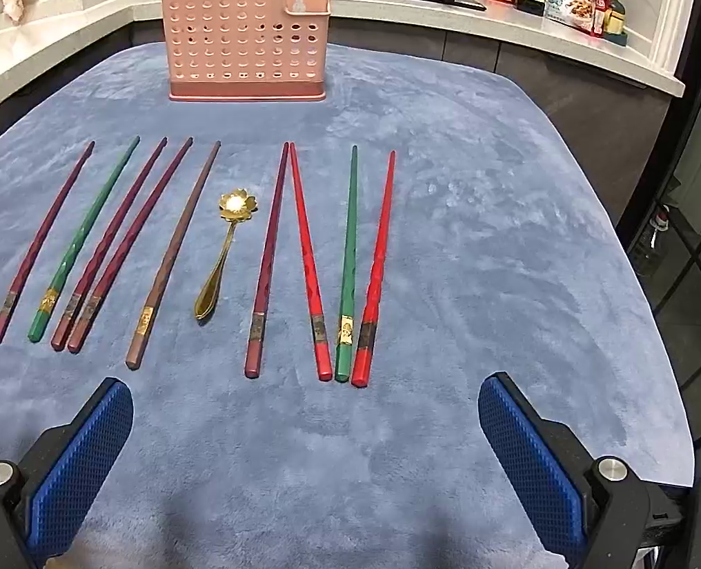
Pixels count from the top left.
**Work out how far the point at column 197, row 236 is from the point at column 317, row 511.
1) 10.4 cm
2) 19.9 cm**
2) 19.9 cm

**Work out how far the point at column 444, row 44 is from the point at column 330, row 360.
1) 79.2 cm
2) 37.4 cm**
1) 79.2 cm

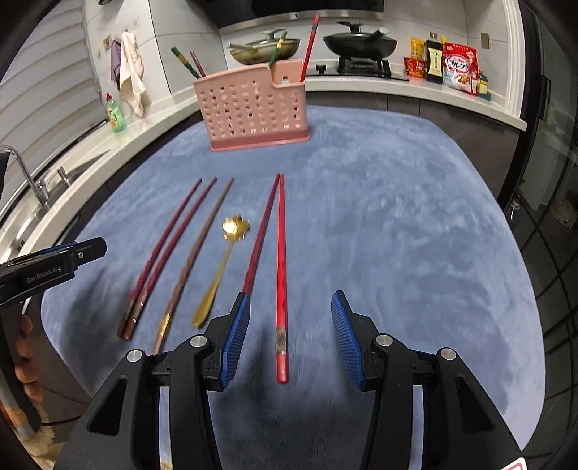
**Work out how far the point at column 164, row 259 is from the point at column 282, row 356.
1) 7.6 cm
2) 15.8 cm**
2) 15.8 cm

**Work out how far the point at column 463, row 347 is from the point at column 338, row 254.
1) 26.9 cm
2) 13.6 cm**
2) 13.6 cm

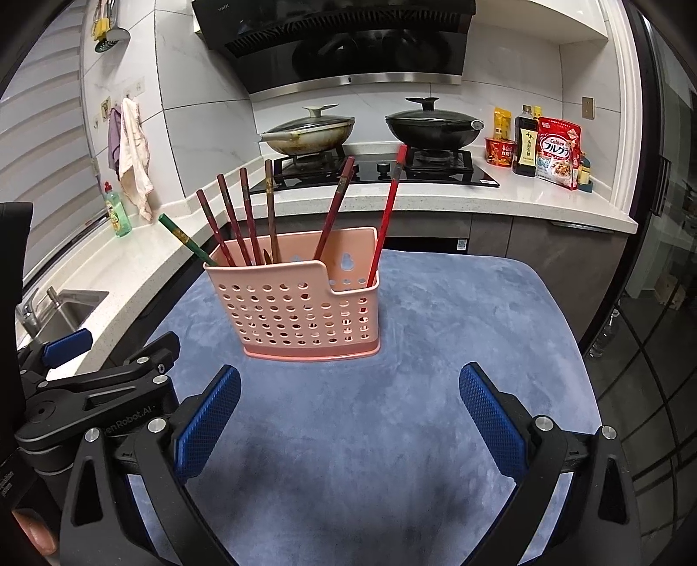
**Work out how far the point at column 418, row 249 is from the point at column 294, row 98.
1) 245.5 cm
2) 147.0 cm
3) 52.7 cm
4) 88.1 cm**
4) 88.1 cm

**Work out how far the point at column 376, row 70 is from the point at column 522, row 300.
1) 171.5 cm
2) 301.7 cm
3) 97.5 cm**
3) 97.5 cm

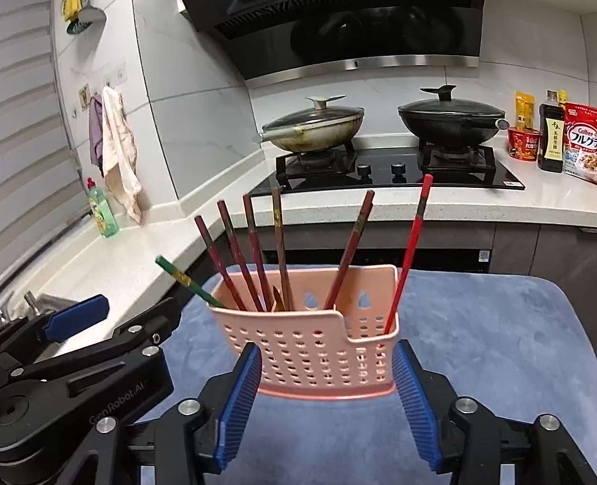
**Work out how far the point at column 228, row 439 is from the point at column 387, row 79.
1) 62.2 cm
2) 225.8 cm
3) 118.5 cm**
3) 118.5 cm

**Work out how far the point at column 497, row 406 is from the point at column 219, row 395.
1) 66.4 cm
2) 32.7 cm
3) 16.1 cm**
2) 32.7 cm

